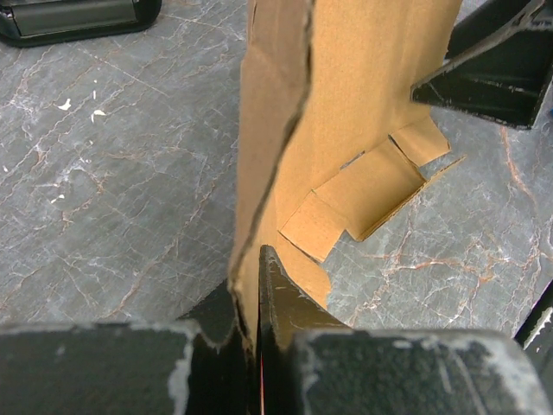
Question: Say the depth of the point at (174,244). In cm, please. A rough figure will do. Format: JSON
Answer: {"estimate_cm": 25}

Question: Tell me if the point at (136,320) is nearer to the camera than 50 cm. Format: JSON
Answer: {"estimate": true}

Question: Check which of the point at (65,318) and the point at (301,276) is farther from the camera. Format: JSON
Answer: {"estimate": "point at (301,276)"}

